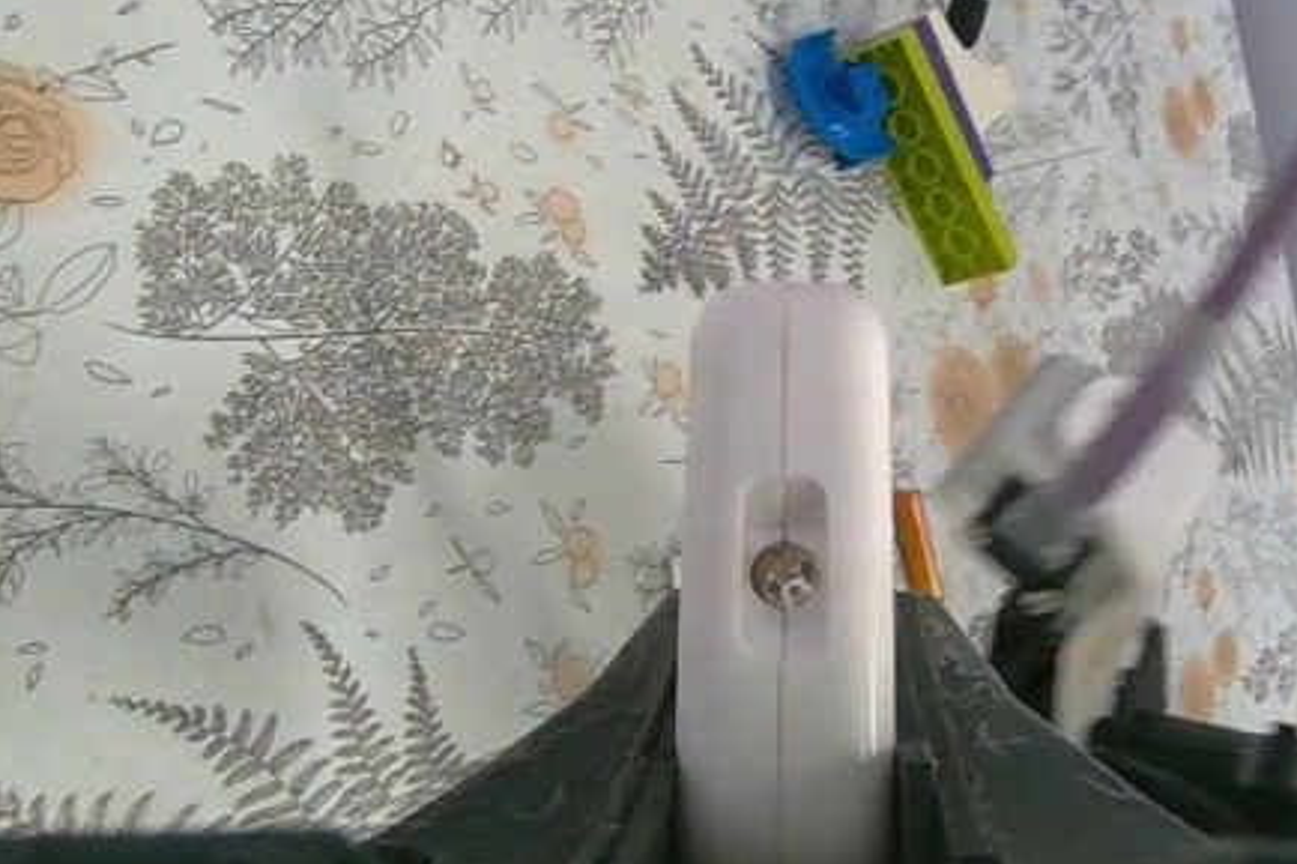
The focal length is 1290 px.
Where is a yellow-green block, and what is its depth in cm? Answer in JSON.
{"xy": [942, 189], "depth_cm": 47.7}
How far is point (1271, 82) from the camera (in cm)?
79.3
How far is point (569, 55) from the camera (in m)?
0.374
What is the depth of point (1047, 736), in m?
0.103
